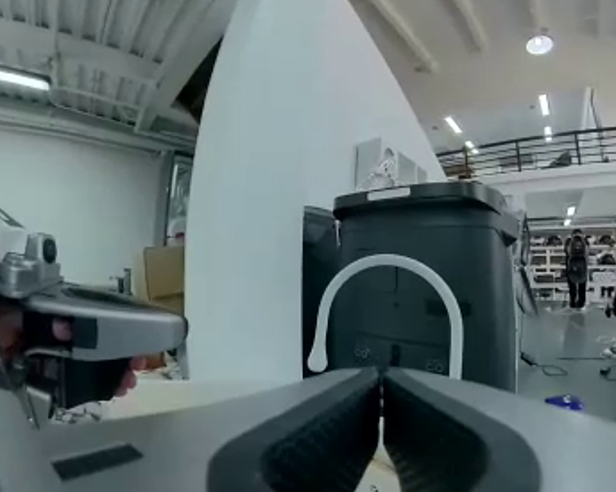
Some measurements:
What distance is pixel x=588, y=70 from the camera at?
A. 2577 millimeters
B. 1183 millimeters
A
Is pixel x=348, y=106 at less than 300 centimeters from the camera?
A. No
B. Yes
B
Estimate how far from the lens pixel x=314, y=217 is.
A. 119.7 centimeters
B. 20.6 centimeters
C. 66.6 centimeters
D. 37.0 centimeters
A
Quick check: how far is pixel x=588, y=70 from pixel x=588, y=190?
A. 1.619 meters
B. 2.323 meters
B
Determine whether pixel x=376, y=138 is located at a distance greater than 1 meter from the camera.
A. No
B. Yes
B
